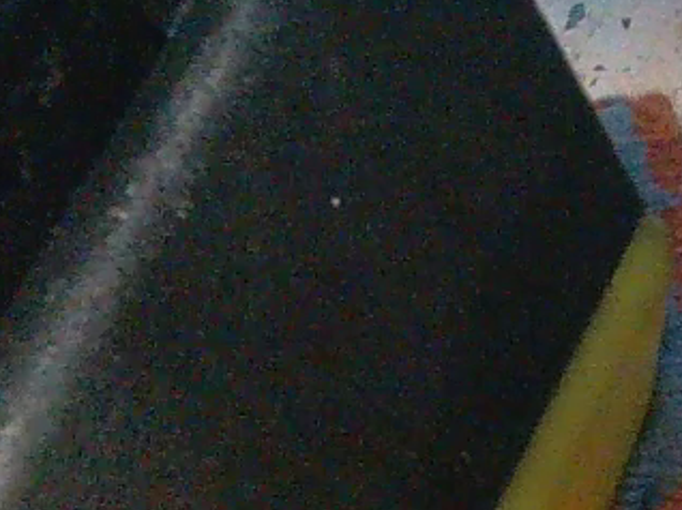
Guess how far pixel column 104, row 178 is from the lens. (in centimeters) around 5.0 centimeters
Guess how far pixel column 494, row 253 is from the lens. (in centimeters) around 6.2 centimeters
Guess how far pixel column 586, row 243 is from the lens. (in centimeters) around 6.9 centimeters
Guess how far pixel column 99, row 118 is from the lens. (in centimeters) around 5.2 centimeters
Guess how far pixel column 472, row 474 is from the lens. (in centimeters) around 6.7 centimeters
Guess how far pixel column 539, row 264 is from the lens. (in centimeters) around 6.6 centimeters
